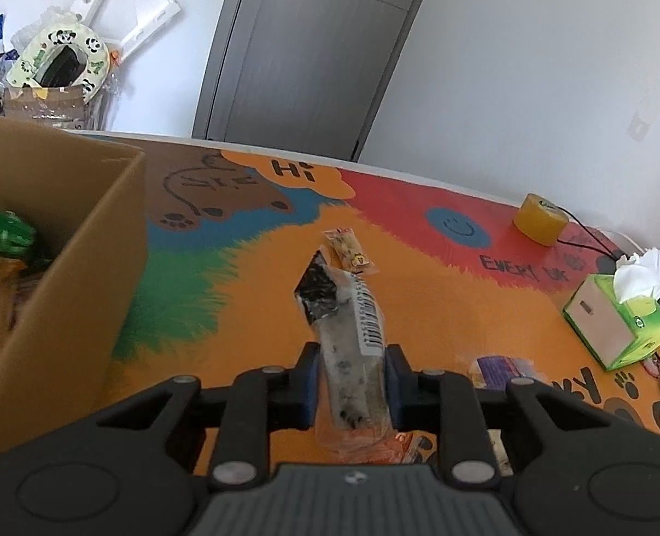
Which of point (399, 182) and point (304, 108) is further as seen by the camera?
point (304, 108)

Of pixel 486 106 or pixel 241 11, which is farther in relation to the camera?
pixel 241 11

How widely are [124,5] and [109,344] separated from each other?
5.735 feet

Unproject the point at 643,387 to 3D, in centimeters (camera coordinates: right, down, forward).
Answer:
(35.0, 13.9, 34.2)

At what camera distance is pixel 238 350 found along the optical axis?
9.76 inches

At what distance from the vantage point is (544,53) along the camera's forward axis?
96.2 centimetres

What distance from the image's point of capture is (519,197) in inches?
42.32

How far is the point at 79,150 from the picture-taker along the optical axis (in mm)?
194

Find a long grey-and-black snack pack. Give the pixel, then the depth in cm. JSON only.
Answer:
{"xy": [344, 330], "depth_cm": 14.1}

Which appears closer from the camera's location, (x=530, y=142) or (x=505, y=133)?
(x=530, y=142)

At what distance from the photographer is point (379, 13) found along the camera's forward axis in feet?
5.30

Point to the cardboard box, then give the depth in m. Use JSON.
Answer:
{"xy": [57, 263], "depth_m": 0.124}

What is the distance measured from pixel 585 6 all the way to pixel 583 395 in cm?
109.1

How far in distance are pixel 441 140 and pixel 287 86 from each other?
2.604 ft

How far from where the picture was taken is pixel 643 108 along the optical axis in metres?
0.68

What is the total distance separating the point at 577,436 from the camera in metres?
0.06

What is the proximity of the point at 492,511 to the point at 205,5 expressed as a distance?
6.087ft

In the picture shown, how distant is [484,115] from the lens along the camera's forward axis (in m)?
1.22

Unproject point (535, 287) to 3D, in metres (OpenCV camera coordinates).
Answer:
(0.241, 0.025, 0.437)
